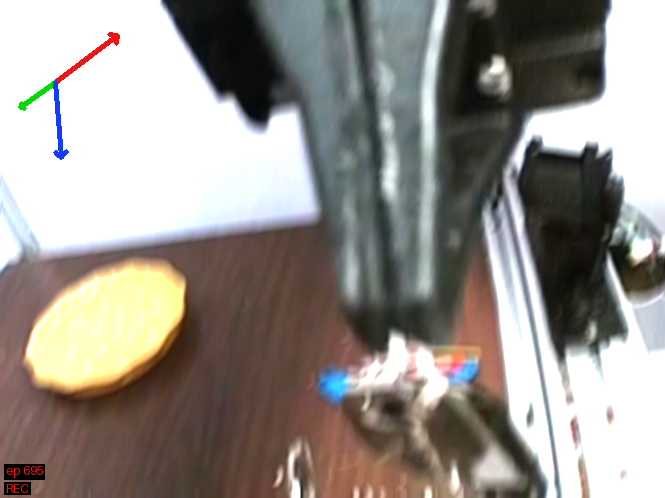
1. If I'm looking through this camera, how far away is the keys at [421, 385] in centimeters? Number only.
8.5
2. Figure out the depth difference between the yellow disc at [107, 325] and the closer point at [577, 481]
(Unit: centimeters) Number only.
25.4
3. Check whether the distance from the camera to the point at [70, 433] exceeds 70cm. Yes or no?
no
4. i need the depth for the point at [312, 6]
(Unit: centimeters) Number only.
8.9
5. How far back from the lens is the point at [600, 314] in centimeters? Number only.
49.4
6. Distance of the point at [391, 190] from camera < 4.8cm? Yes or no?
no
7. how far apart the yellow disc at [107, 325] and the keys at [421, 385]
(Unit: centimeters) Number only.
61.7
